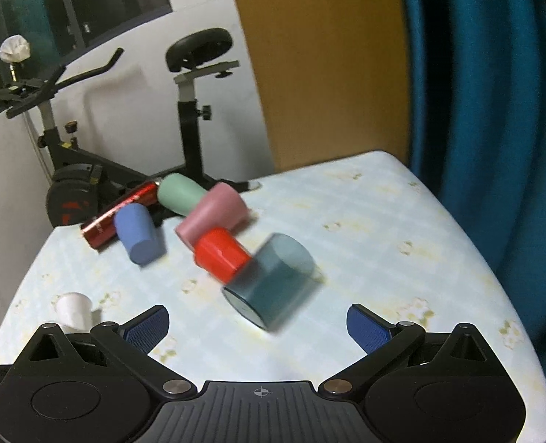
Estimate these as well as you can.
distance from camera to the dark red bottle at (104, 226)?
45.7 cm
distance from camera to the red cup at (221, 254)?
32.6 cm
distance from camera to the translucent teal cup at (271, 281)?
27.6 cm
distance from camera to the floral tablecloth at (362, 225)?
39.2 cm
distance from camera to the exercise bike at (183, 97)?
71.8 cm
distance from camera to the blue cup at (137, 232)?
40.0 cm
